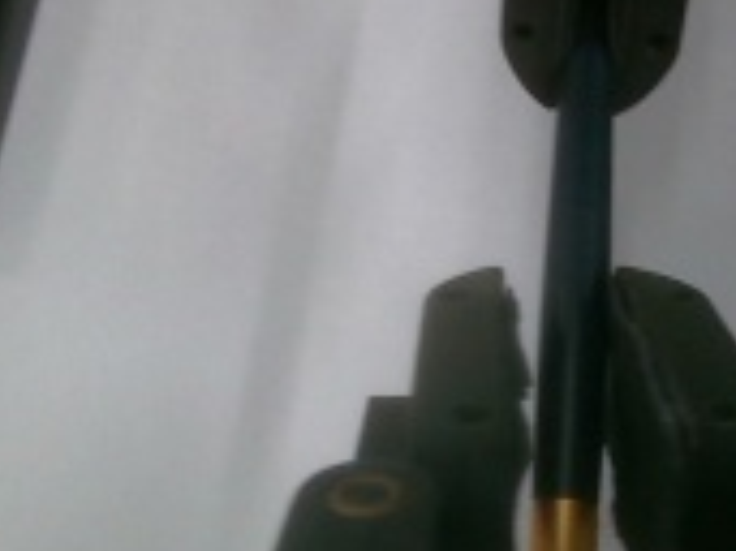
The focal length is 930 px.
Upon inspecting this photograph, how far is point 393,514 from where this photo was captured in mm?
67

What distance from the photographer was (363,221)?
0.594 ft

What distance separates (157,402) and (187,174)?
0.044 metres

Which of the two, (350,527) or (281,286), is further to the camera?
(281,286)

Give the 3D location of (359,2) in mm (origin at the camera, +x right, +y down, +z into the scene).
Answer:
(-1, -57, 194)

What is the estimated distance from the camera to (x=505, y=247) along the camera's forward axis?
17.9 cm

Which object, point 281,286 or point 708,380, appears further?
point 281,286

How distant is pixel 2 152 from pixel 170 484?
0.071 metres

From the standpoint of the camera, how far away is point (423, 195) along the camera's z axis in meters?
0.183

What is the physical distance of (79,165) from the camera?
0.602 ft

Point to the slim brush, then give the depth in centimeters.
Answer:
(570, 307), 10.0 centimeters

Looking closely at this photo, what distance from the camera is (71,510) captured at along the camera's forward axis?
166 mm

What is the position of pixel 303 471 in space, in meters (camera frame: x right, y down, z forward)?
(-0.011, 0.035, 0.168)

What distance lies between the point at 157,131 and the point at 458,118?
59mm

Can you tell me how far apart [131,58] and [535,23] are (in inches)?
3.94

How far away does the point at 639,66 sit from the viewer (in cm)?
11.6

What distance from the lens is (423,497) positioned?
0.222ft

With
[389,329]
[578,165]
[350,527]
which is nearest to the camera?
[350,527]
